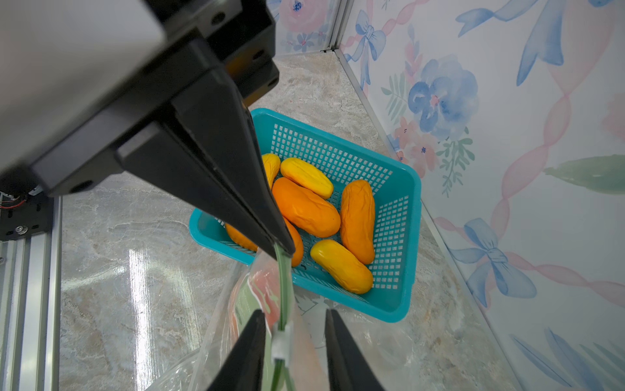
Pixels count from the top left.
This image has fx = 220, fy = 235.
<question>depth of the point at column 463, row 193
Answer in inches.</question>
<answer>17.7</answer>
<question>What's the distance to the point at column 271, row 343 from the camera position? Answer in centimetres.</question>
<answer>10.9</answer>
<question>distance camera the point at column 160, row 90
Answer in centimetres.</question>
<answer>6.9</answer>
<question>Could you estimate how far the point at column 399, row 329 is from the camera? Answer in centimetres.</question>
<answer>41.9</answer>
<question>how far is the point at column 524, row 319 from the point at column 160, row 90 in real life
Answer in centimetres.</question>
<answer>61.2</answer>
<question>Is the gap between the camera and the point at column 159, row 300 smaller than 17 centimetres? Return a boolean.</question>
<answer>False</answer>
